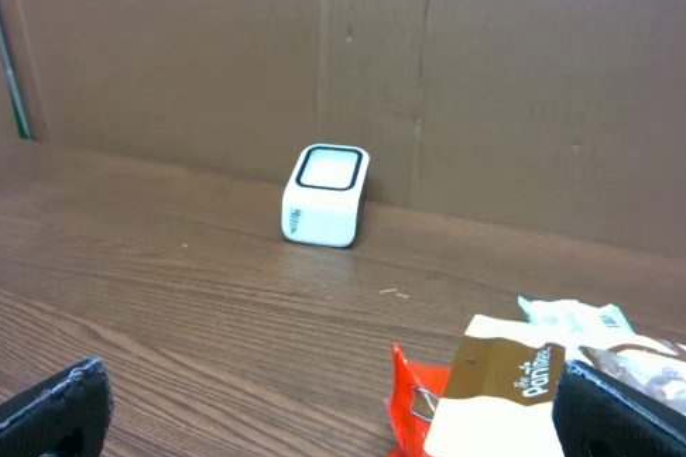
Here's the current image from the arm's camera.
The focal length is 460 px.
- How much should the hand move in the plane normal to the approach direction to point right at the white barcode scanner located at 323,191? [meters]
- Left 0.011 meters, down 0.123 meters
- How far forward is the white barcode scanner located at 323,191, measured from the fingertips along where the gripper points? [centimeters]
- 42.5 centimeters
